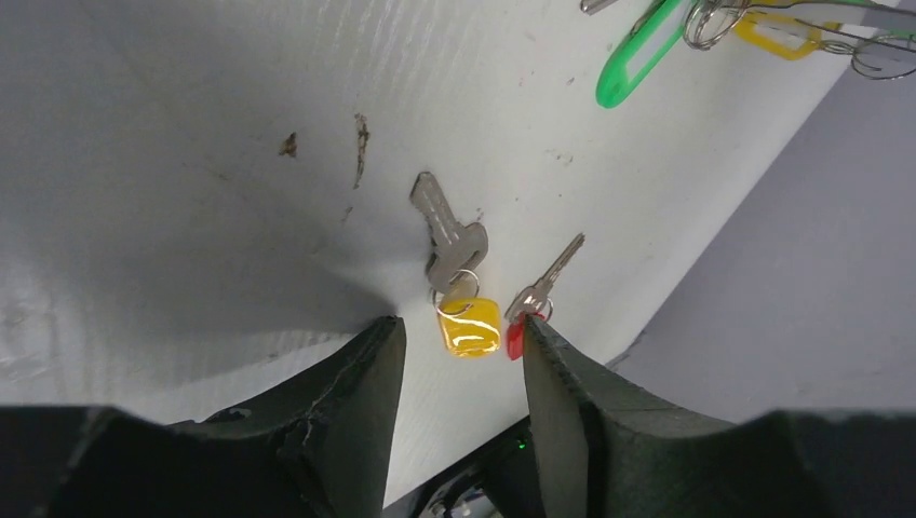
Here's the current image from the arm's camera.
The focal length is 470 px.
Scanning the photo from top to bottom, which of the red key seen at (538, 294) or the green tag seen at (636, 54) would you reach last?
the red key

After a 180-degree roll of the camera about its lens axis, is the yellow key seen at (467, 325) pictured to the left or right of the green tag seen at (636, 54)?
right

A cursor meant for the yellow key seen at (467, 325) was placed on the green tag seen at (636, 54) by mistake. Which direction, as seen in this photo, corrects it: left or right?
left

